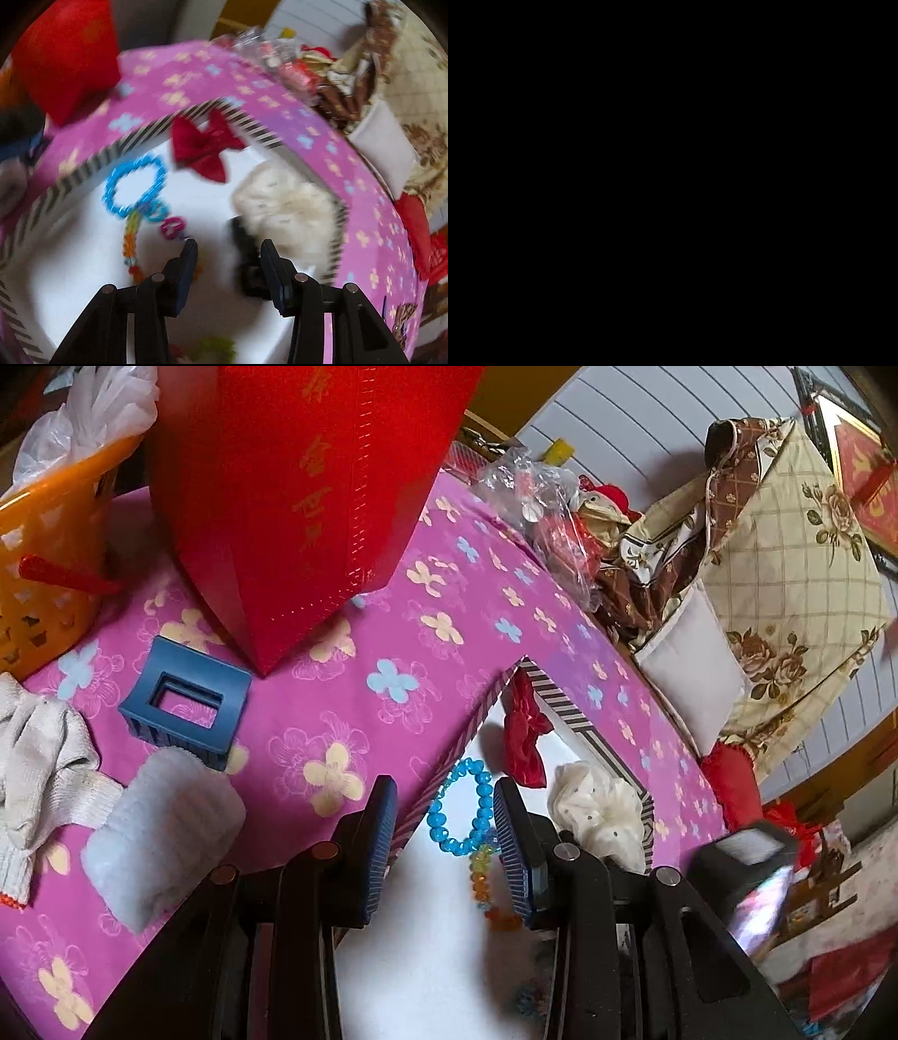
1. Is the red bow located at 202,148 more than 0.08 m from where the picture was taken?
Yes.
2. Okay, how far behind pixel 277,238 does the cream scrunchie located at 285,200 sit?
0.030 m.
3. Pixel 149,272 or pixel 228,206: which one is farther away from the camera?
Pixel 228,206.
